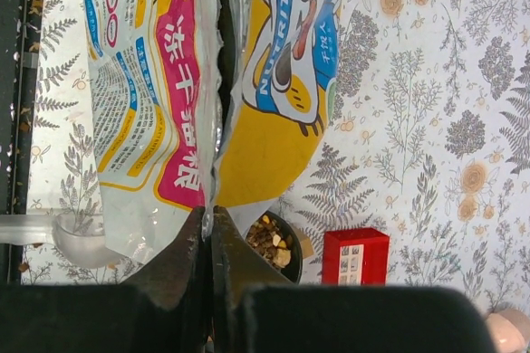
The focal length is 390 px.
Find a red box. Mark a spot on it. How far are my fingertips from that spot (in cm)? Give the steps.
Where the fingertips would meet: pixel (210, 213), depth ≈ 14.9 cm
Red box: pixel (356, 247), depth ≈ 43.4 cm
Forward = object depth - fingertip depth = 43.4 - 14.9 = 28.5 cm
Right of the fingertips ≈ 16.1 cm
Down from the fingertips ≈ 7.3 cm
Straight-line distance = √(forward² + right² + down²) = √(28.5² + 16.1² + 7.3²) = 33.5 cm
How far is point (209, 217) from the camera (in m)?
0.13
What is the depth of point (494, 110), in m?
0.49
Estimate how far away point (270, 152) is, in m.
0.18
